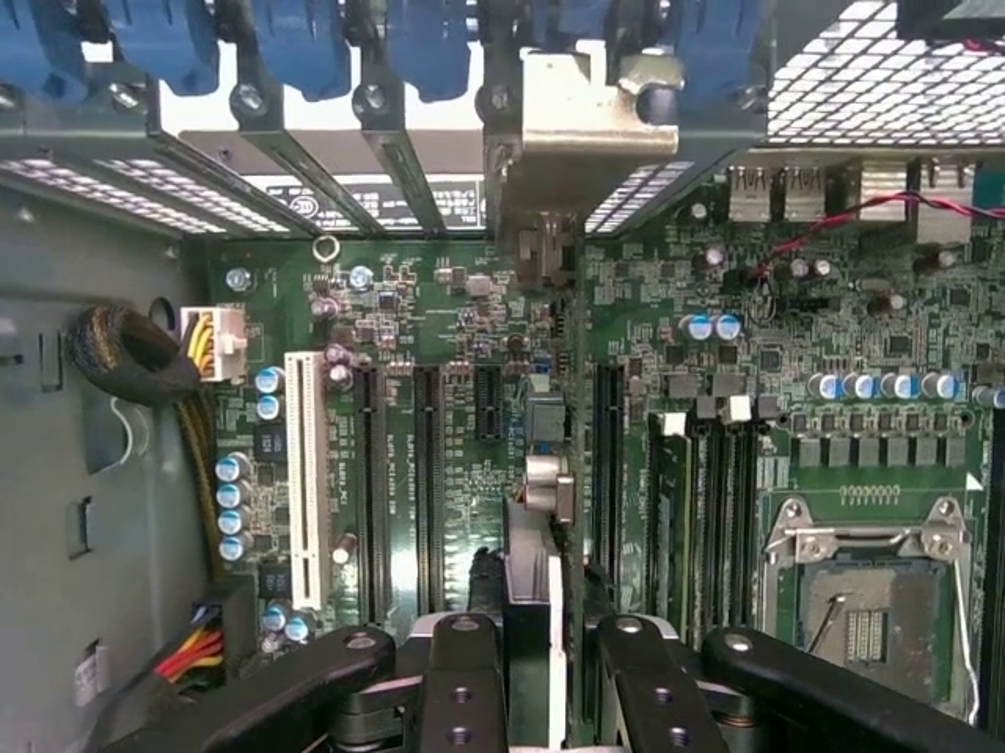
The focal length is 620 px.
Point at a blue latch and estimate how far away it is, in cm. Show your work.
Position in the image: (299, 46)
Edge pixels: (263, 55), (345, 39)
Apparent size = √((345 − 263)² + (55 − 39)²) = 84 px
Actual size ≈ 1.2 cm
Distance from the camera = focal length × actual size / apparent size = 620 × 1.2 / 84 = 8.9 cm
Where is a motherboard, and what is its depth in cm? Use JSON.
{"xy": [393, 298], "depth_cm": 21.1}
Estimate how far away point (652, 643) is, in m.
0.099
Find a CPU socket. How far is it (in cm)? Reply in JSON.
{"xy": [864, 612], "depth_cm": 22.0}
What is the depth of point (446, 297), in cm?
21.2
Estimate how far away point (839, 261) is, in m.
0.213
